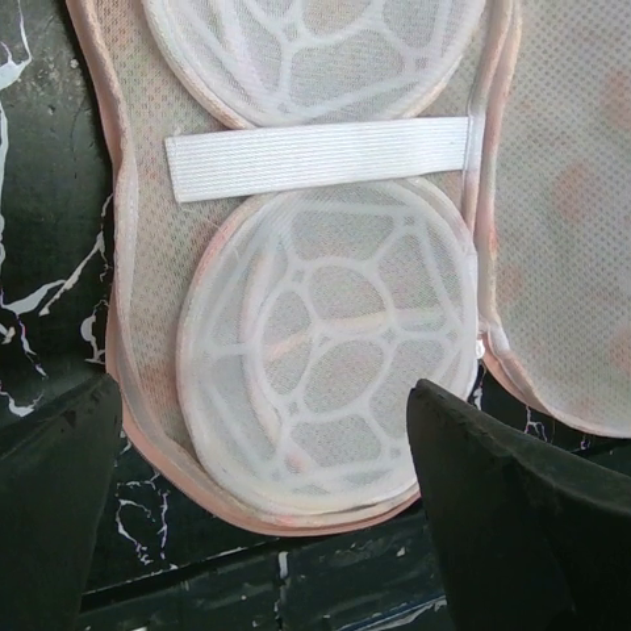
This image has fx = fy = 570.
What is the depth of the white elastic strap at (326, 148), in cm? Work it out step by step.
Real size ≈ 2.1 cm
Edges: (324, 125), (330, 184)
Size in pixels = √((330 − 324)² + (184 − 125)²) = 59 px
Distance = focal length × real size / size in pixels = 570 × 2.1 / 59 = 20.3 cm
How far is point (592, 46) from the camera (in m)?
0.255
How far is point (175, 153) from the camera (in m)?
0.195
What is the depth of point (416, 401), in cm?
14.0
